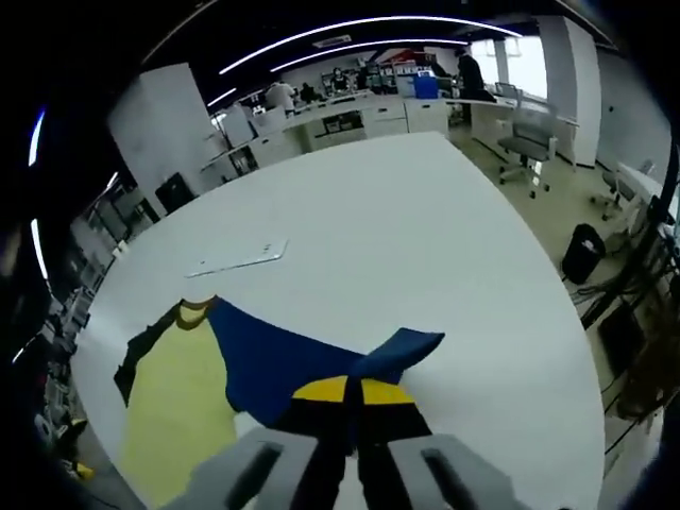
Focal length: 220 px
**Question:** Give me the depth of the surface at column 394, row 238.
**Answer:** approximately 13.9 inches

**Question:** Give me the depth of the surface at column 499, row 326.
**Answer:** approximately 8.4 inches

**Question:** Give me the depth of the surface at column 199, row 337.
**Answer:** approximately 12.2 inches

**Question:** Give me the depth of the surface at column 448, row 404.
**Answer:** approximately 7.0 inches

